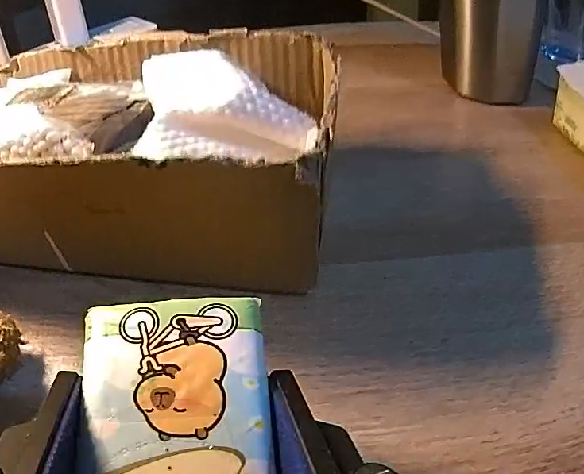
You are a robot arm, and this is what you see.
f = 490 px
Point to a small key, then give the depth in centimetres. small key not visible
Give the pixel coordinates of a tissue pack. (175, 410)
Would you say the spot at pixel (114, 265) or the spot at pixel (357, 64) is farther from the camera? the spot at pixel (357, 64)
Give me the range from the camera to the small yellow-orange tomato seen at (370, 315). not visible
